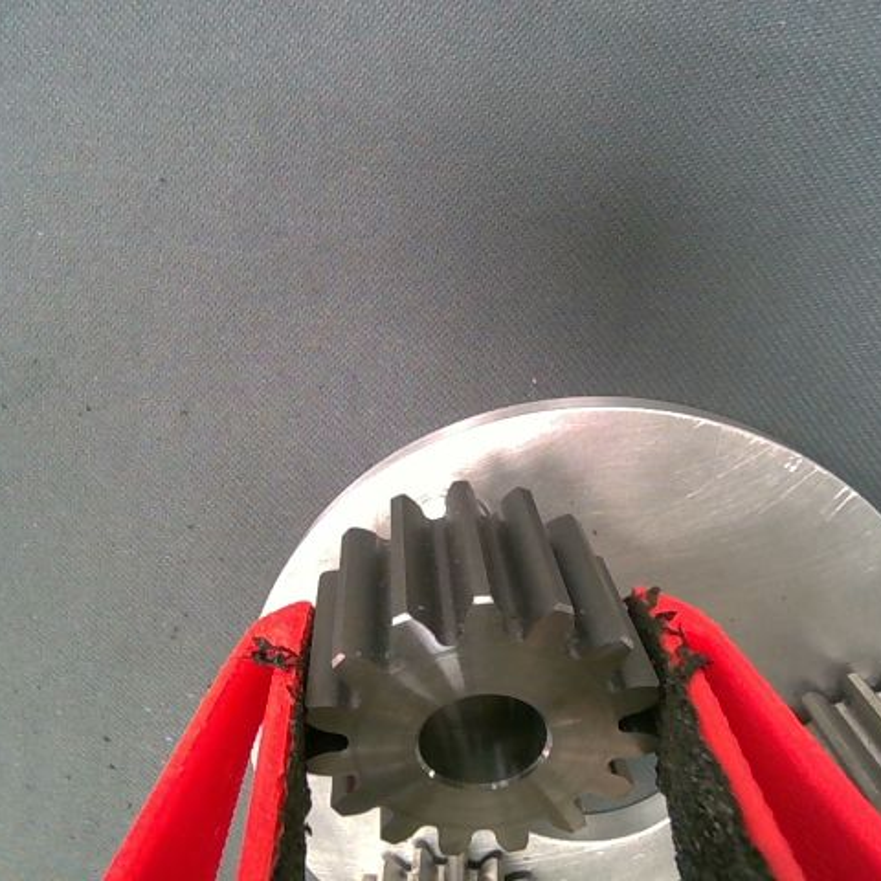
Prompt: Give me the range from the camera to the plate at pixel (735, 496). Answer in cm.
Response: Approximately 12.5 cm.

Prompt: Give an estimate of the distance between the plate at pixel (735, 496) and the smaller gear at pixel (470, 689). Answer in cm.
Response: Approximately 7.1 cm.

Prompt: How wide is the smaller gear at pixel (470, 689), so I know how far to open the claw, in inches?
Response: Approximately 1.6 in.

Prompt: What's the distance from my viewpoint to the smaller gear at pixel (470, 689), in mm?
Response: Approximately 79 mm.

